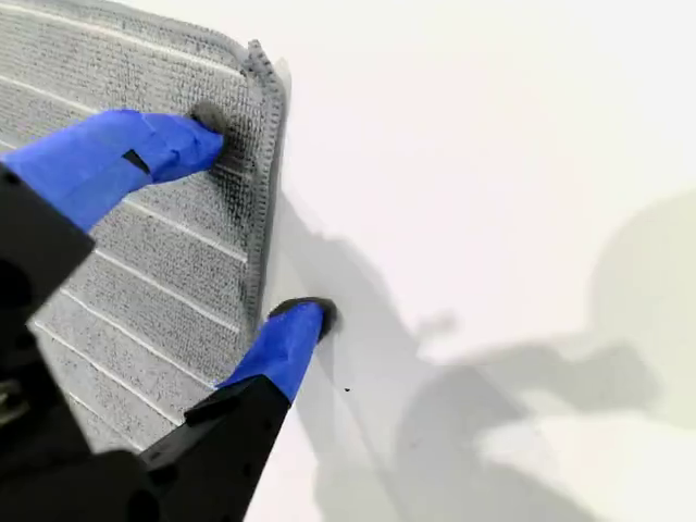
The spot at x=447, y=245 or the cloth at x=143, y=249: which one is farther away from the camera?
Answer: the cloth at x=143, y=249
Between the spot at x=385, y=28 and the spot at x=612, y=355, how far is it?
Answer: 0.093 metres
